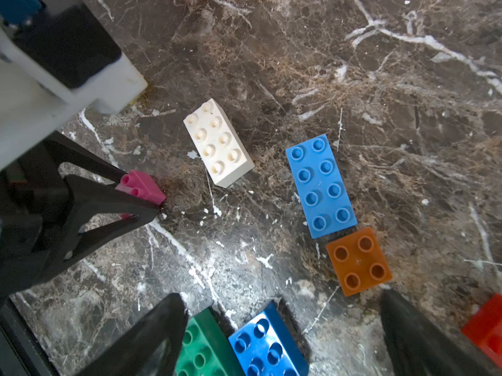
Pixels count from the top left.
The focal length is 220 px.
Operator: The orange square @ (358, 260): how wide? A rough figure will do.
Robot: Maybe 3 centimeters.
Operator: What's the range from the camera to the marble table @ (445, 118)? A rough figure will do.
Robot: About 16 centimeters.
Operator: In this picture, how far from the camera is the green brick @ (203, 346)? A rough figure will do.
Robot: 16 centimeters.
